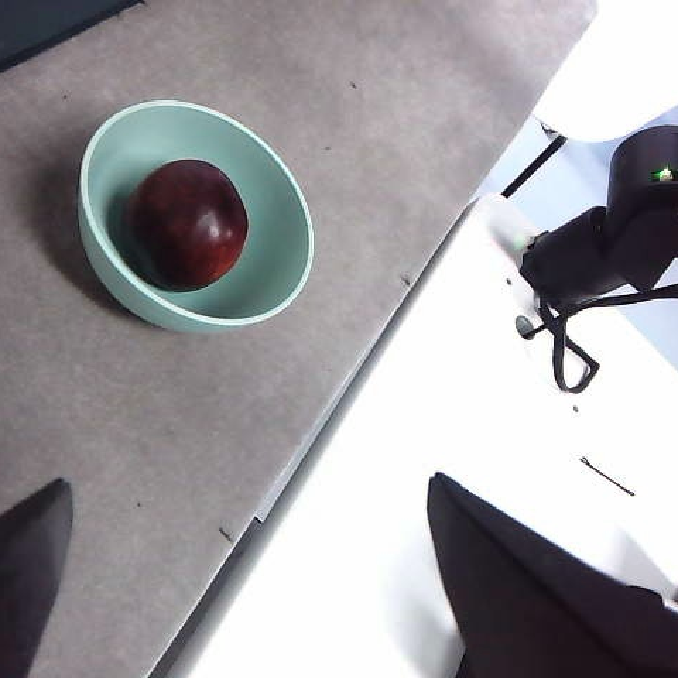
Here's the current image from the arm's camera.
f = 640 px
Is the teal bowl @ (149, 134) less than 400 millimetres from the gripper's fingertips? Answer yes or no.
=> yes
